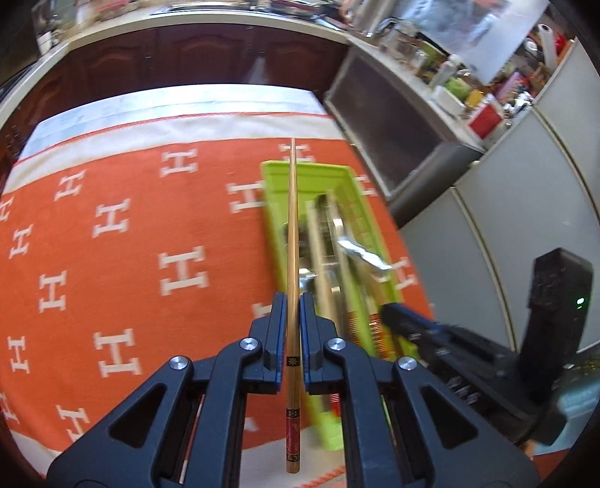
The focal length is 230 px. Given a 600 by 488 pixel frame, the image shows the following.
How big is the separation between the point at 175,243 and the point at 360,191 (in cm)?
22.6

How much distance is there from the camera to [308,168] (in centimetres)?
27.5

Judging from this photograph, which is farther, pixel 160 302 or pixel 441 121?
pixel 441 121

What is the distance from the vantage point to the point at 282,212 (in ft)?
0.922

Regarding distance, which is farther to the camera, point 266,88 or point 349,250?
point 266,88

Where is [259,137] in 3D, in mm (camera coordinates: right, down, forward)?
(-53, -154, 338)

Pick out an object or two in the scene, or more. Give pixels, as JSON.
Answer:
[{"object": "pale chopstick", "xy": [293, 240]}]

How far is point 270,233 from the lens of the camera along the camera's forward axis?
26.3 cm

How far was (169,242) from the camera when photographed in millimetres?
222

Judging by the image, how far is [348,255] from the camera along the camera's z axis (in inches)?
10.36

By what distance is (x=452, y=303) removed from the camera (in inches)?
20.97

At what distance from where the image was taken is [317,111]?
1.436ft

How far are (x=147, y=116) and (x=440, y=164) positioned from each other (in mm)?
700

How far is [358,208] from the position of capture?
0.924 feet

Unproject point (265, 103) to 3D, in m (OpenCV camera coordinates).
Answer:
(-0.055, -0.259, 0.398)

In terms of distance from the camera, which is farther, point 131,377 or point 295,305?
point 131,377

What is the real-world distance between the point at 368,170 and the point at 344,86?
40.1cm

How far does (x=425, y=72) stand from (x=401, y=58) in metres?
0.125
